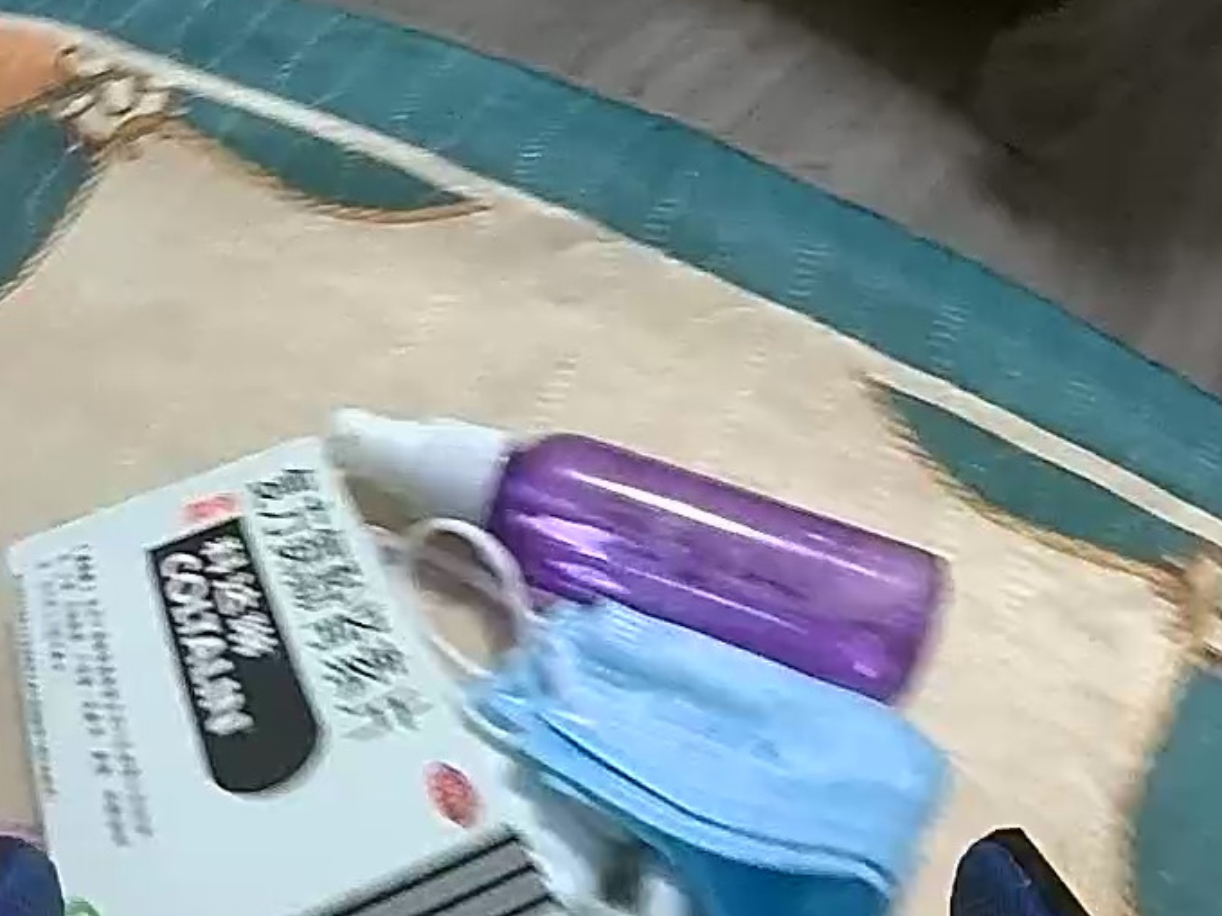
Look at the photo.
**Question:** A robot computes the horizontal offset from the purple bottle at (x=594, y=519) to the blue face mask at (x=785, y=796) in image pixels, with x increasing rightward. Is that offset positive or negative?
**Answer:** Positive

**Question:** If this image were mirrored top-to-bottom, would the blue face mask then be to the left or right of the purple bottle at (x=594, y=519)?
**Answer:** Right

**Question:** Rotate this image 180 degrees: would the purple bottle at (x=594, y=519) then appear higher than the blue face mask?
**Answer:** No

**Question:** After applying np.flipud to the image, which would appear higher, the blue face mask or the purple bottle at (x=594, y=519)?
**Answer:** The blue face mask

